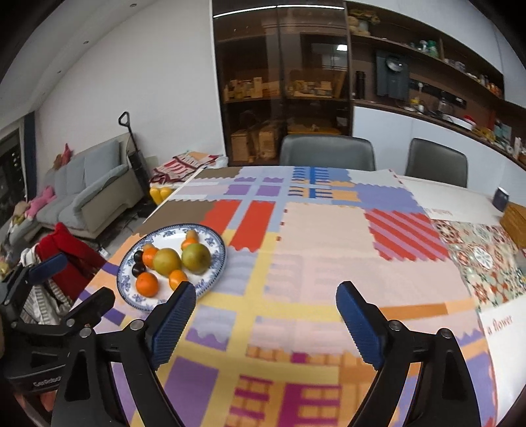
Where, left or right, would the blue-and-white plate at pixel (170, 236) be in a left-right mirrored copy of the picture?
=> Right.
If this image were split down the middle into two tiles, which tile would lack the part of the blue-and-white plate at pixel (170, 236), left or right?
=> Right.
